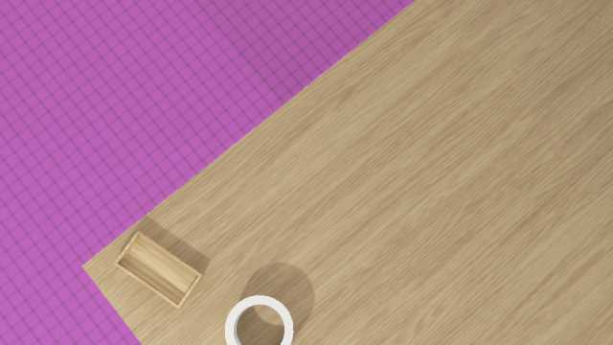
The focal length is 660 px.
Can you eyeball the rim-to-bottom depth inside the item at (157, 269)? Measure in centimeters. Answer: 2.0
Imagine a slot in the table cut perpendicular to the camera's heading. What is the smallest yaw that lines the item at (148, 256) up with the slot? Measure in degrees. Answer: 34
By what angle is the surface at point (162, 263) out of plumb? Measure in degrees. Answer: 90
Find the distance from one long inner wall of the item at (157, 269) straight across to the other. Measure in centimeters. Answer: 5.5
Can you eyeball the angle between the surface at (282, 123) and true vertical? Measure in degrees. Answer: 90
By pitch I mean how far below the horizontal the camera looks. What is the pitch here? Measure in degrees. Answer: 79
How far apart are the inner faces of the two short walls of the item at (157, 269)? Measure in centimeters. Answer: 11.6
